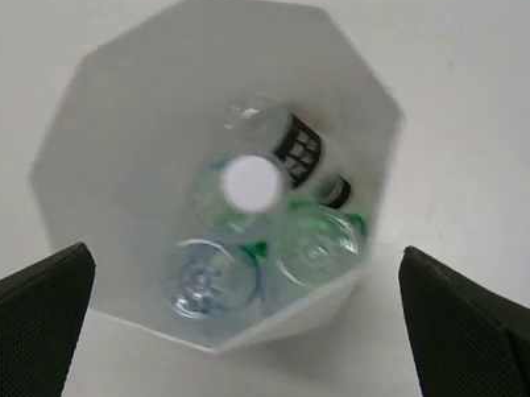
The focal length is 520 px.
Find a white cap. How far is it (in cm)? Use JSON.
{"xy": [249, 183], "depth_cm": 29.4}
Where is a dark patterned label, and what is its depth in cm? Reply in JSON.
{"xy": [299, 144], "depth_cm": 38.2}
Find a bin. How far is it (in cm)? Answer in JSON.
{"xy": [110, 74], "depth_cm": 32.3}
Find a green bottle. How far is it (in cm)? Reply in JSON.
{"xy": [315, 247], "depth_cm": 36.1}
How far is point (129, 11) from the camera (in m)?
0.710
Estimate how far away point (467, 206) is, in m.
0.534
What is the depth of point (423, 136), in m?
0.568
